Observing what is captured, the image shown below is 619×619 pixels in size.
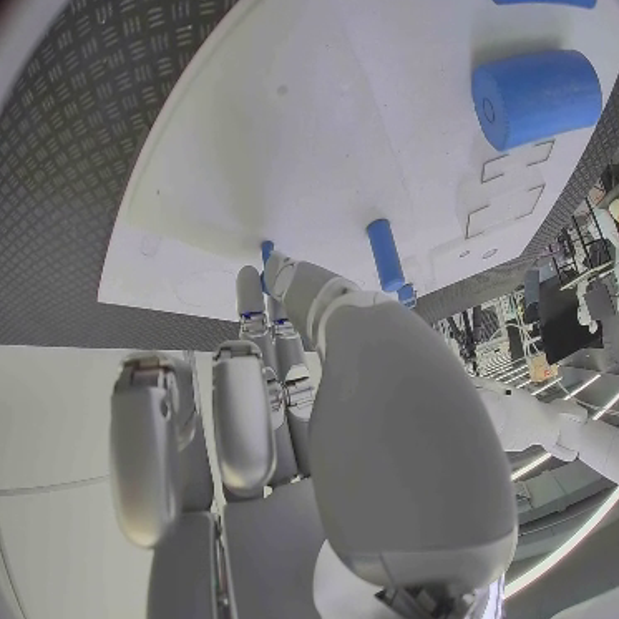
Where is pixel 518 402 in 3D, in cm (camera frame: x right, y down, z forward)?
(36.4, 12.1, 26.6)

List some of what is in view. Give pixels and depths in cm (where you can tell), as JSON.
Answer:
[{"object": "standing peg", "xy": [384, 253], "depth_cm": 14.2}, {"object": "large cylinder", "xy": [536, 97]}]

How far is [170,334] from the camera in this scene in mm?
272

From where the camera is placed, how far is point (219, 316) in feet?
0.83

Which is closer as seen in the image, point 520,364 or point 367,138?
point 367,138

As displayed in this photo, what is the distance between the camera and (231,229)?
0.14 metres

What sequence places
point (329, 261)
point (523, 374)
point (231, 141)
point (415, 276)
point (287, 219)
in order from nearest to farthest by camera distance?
1. point (231, 141)
2. point (287, 219)
3. point (329, 261)
4. point (415, 276)
5. point (523, 374)

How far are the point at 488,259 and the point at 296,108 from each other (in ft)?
1.01

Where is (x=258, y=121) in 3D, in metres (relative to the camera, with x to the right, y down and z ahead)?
(-0.023, -0.062, 0.082)

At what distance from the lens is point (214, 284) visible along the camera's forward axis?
0.19 metres

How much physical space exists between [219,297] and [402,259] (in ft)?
0.61

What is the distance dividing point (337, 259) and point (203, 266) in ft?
0.36

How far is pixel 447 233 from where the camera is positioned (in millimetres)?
179

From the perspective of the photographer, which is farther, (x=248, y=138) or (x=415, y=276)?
(x=415, y=276)

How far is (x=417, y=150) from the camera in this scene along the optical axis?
0.11m

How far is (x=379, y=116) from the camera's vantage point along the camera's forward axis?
8.8 cm

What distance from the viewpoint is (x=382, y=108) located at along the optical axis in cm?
8.6

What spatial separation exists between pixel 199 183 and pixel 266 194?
3.5cm
